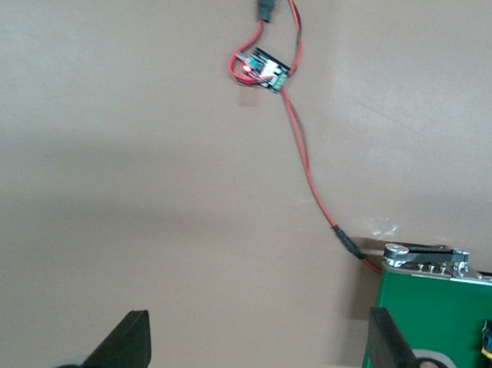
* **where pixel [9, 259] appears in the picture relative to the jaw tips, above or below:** above
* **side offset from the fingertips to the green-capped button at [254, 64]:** left: 3 cm
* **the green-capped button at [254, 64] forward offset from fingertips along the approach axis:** 29 cm
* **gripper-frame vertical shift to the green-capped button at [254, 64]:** up: 17 cm
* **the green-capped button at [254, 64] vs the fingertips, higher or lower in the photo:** higher
